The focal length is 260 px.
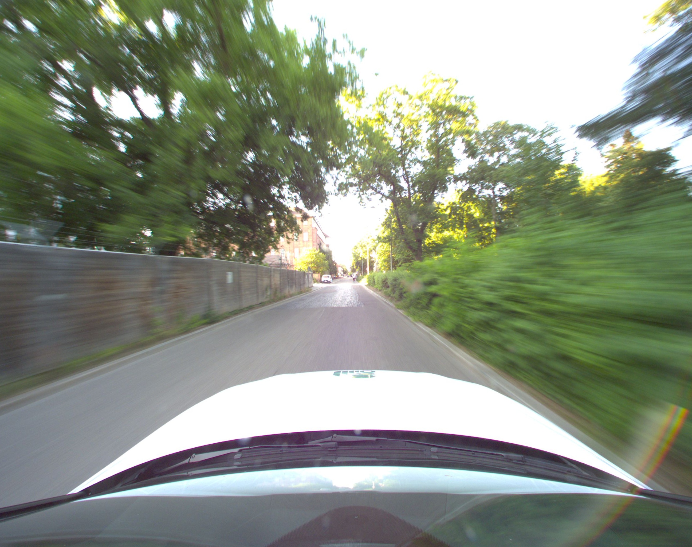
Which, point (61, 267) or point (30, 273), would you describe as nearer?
point (30, 273)

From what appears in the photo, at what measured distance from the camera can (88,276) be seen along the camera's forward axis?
16.3 feet

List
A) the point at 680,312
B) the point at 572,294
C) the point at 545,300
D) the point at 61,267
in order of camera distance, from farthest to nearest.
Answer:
the point at 61,267 > the point at 545,300 > the point at 572,294 > the point at 680,312

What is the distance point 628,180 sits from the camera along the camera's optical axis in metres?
3.77

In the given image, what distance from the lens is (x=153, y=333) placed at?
6594mm

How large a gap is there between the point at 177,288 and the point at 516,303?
27.2 feet

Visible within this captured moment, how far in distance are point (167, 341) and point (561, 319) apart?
8.07 meters

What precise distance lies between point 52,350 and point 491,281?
7.15 meters

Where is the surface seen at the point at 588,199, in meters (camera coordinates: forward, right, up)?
(4.87, 4.46, 1.34)

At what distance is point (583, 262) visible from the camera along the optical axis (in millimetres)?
2790

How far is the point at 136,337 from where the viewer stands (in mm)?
6107

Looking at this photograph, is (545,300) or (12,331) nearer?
(545,300)

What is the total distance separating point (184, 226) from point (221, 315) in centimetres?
370

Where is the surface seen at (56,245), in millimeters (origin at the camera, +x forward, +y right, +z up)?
(11243, -12755, 1133)

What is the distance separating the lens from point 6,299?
3808mm

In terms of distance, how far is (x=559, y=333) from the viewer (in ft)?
8.89

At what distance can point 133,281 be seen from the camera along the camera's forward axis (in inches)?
239

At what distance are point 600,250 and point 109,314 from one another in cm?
834

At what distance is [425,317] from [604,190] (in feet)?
15.7

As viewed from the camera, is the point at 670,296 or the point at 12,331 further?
the point at 12,331

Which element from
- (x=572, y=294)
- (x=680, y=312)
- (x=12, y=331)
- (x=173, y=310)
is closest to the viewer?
(x=680, y=312)

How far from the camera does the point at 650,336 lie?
188 cm

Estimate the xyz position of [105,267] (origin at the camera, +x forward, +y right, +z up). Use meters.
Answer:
(5.33, -5.06, 0.09)
